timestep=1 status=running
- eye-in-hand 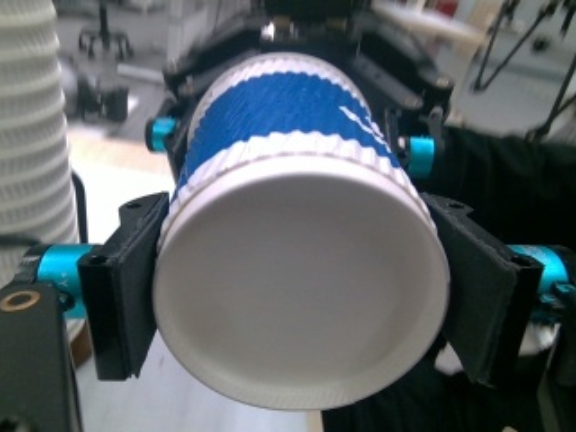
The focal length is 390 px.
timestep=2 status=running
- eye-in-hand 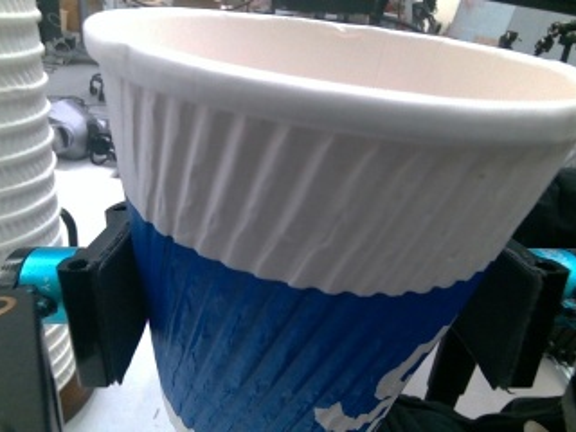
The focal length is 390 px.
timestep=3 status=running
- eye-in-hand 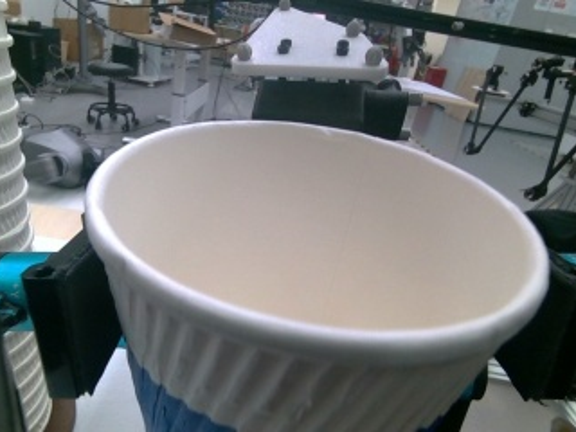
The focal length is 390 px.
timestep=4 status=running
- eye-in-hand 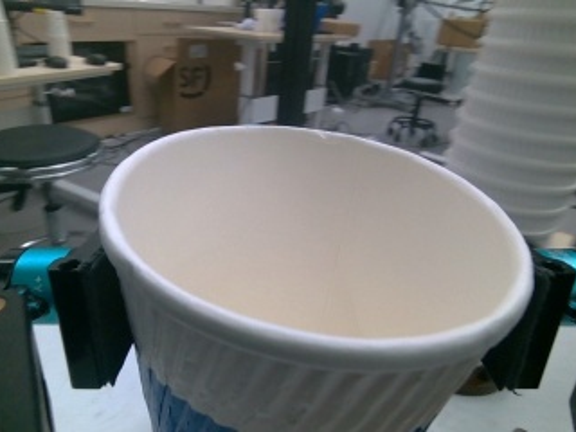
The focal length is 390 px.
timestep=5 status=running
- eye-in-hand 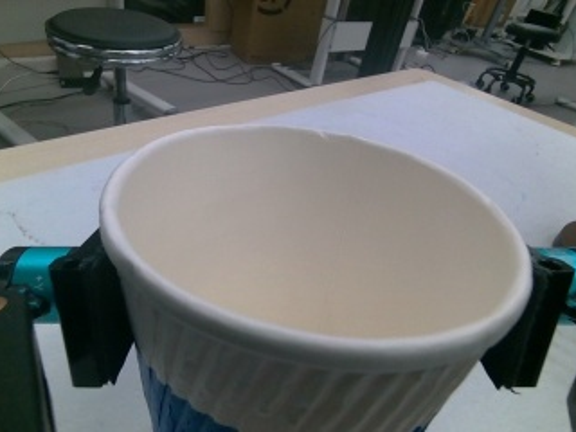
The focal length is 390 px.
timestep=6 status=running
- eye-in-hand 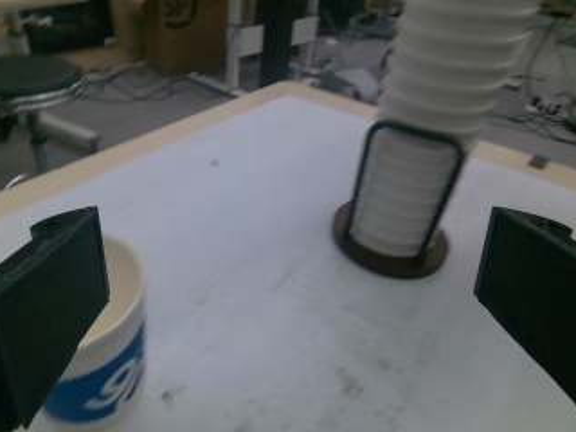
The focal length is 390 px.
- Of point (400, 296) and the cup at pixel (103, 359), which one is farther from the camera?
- Point (400, 296).
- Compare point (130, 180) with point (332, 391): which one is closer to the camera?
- Point (332, 391).
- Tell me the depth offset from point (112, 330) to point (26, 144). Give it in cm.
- ~145.3 centimetres.
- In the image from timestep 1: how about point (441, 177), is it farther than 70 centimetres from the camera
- No.
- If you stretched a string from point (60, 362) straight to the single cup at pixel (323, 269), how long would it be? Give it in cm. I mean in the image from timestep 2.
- ~26.1 centimetres.
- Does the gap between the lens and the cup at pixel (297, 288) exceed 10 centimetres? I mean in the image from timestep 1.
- No.
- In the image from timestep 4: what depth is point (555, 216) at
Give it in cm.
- ~24.7 centimetres.
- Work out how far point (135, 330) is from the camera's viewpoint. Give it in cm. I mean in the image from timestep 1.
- ~7.4 centimetres.
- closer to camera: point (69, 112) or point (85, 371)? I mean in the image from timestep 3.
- Point (85, 371).
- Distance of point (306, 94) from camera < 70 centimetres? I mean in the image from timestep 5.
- Yes.
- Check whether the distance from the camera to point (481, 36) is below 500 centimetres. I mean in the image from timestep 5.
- Yes.
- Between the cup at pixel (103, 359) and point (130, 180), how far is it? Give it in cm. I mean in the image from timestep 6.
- ~28.0 centimetres.
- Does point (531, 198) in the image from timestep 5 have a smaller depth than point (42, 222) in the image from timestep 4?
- Yes.
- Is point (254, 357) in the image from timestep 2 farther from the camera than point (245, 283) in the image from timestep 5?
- No.
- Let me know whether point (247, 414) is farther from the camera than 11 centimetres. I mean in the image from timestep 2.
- No.
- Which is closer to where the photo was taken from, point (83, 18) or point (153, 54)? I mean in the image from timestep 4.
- Point (83, 18).
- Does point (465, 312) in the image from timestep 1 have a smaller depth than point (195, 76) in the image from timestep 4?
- Yes.
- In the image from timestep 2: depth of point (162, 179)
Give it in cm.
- ~5.5 centimetres.
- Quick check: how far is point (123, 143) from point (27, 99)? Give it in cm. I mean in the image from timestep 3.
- ~113.2 centimetres.
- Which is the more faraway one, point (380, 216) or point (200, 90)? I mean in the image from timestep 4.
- Point (200, 90).
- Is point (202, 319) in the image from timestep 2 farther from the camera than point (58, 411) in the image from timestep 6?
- No.
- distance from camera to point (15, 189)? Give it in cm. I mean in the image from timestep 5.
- ~22.9 centimetres.
